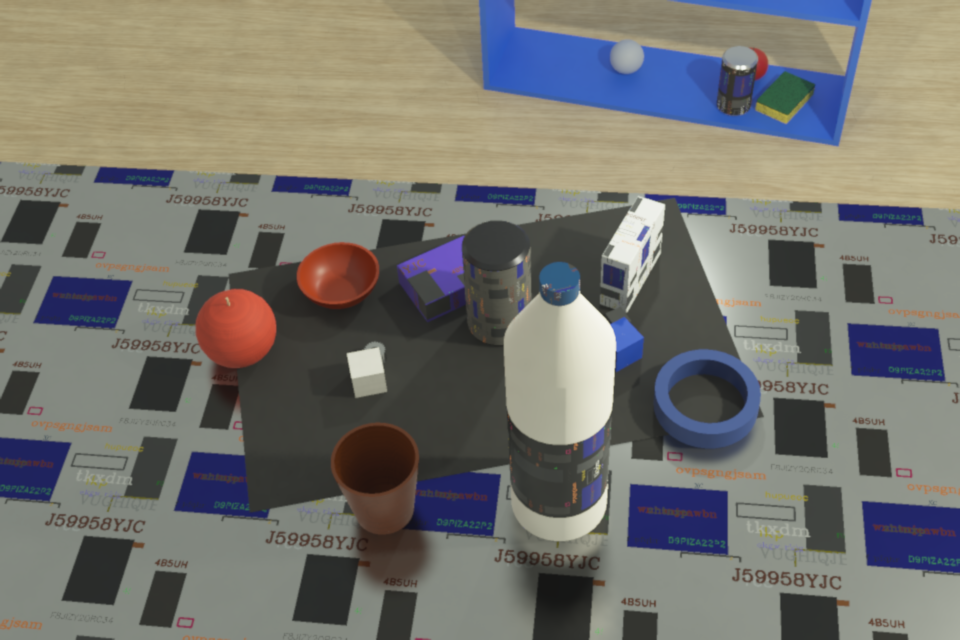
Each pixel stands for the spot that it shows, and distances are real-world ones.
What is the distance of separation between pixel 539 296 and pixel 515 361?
6.0cm

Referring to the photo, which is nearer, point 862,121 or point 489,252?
point 489,252

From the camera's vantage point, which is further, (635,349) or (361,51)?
(361,51)

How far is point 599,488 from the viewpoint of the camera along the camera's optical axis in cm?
113.6

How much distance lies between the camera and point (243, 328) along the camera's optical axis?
1265 mm

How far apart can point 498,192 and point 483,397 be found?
0.936ft

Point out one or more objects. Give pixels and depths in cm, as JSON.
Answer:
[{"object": "box", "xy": [631, 254], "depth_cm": 128.9}, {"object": "block", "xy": [367, 372], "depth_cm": 126.5}]

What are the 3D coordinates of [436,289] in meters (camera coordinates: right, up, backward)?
(-0.045, 0.031, -1.333)

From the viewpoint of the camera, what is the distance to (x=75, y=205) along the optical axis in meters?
1.477

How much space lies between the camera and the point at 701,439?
4.001 feet

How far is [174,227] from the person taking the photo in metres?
1.448

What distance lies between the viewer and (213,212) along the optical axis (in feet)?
4.790

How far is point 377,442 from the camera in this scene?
1.176 metres

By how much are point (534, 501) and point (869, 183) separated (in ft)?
4.826

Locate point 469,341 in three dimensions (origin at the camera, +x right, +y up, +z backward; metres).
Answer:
(-0.011, -0.022, -1.324)

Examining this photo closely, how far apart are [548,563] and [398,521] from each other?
14.0cm

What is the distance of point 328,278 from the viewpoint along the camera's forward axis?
4.535 feet

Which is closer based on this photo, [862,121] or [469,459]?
[469,459]
